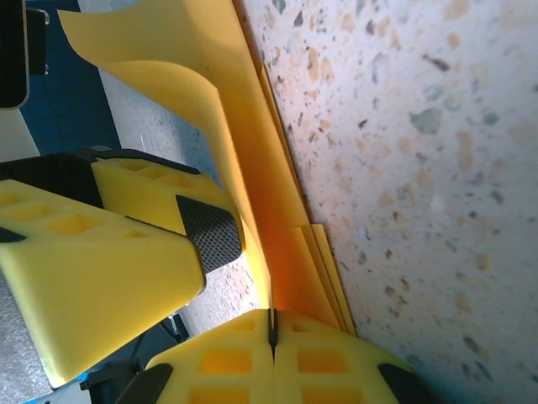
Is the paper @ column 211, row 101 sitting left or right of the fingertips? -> Pretty sure it's left.
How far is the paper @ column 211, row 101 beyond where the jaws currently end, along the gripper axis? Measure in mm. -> I'd say 26 mm.
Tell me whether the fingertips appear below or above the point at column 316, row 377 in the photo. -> The fingertips appear above the point at column 316, row 377 in the photo.
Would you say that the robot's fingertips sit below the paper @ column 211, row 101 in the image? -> Yes.
